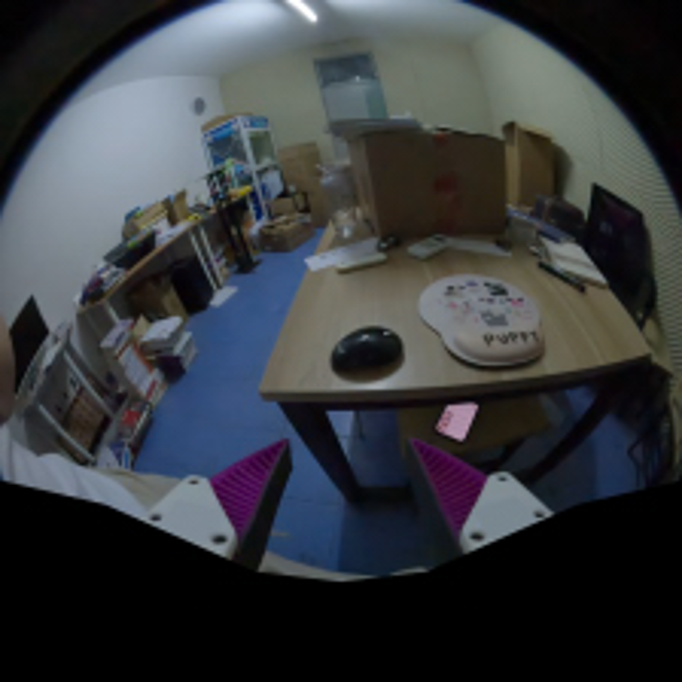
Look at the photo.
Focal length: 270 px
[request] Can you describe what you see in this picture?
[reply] A cluttered room with a blue floor is seen through a wide, round view, with your gripper's two purple-lined jaws in front of a wooden table that holds several items.
[request] Which of the two, the point at <305, 318> or the black mouse at <369, 351>, is further from the camera?
[reply] point at <305, 318>
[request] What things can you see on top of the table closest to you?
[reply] There is a black mouse, a light-coloured mouse pad, a large cardboard box, a clear container, some papers and a dark monitor at the right side.
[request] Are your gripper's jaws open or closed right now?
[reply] Your gripper's jaws are open.
[request] Measure the point at <305, 318> to the black mouse at <369, 351>, straight line. (in inches)
[reply] 7
[request] From where the camera sits, does the wooden table at <449, 376> lie nearer than the point at <299, 309>? Reply YES or NO.
[reply] YES.
